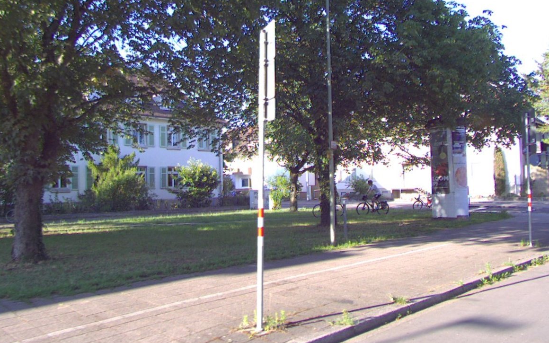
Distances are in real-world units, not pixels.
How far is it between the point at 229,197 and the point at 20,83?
3232 centimetres

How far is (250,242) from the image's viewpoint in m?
12.1

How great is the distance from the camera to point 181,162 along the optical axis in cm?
3934

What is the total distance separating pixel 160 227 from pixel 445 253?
12419 mm

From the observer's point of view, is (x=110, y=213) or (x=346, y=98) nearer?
(x=346, y=98)

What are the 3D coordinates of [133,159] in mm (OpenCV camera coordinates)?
(-11154, -919, 36028)

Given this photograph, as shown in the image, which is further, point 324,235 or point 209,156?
point 209,156

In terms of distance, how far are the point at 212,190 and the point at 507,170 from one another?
1130 inches

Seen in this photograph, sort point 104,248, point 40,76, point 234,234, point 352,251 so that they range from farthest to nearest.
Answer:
1. point 234,234
2. point 104,248
3. point 352,251
4. point 40,76

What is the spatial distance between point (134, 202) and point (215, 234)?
19023 millimetres

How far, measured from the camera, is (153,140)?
123ft

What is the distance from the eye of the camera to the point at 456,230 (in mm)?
15209

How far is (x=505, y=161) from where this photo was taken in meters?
48.2

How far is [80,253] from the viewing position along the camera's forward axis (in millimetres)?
10653

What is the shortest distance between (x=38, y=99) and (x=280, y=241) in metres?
6.57

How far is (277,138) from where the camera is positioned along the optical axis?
22.9 meters

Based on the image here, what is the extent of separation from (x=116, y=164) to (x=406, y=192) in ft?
115

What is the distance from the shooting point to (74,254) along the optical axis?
35.2ft

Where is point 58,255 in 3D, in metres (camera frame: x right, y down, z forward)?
(-5.09, 1.91, 10.59)

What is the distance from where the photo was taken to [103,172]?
32428 millimetres

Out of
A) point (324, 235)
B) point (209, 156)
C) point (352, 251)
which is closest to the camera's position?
point (352, 251)

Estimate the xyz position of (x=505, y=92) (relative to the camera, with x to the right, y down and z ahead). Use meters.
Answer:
(10.07, -3.36, 21.83)

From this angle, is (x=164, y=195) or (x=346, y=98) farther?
(x=164, y=195)
